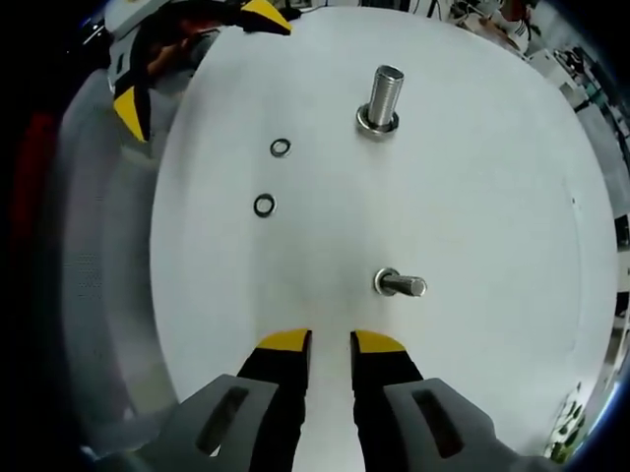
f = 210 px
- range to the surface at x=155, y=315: 0.151 meters
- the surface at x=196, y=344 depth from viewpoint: 0.145 meters
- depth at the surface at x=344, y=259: 0.148 meters
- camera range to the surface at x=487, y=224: 0.144 meters
